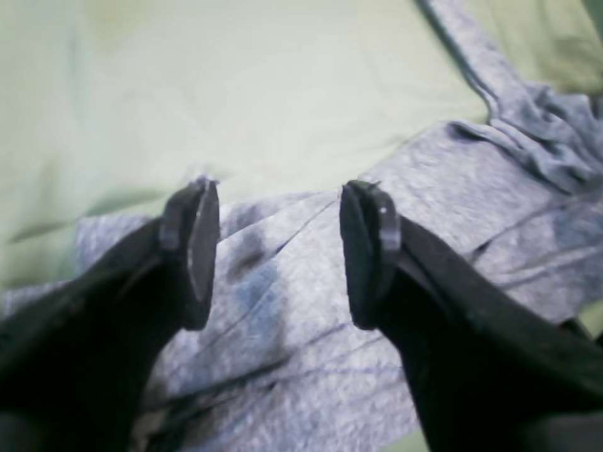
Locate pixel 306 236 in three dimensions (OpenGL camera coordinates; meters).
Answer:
(0.003, -0.007, -0.207)

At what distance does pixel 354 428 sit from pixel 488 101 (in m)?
0.298

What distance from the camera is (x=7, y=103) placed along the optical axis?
0.178 meters

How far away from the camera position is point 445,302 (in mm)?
67

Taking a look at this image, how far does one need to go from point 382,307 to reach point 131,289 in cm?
5.9

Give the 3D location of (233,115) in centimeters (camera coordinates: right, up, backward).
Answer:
(-4.7, 7.6, -23.3)

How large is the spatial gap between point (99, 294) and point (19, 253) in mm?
147

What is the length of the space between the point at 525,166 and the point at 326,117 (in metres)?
0.177

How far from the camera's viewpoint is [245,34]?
0.830 feet

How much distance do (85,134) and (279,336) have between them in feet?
0.526

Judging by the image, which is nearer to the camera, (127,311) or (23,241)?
(127,311)

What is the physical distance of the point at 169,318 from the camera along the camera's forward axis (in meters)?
0.087

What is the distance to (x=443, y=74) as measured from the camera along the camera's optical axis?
31.5cm

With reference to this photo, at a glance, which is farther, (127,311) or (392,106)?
(392,106)

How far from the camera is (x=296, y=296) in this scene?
194 millimetres

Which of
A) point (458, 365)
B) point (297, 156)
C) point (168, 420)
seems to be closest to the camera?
point (458, 365)

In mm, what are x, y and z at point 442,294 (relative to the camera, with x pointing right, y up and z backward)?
(27, -13, -68)

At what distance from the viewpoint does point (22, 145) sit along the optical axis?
177 millimetres

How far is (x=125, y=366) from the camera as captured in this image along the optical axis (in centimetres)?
7.3

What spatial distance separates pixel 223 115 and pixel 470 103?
225 mm

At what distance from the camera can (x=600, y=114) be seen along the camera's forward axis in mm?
358

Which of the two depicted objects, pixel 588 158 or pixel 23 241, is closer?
pixel 23 241

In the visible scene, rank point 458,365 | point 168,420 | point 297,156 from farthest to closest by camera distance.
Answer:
1. point 297,156
2. point 168,420
3. point 458,365
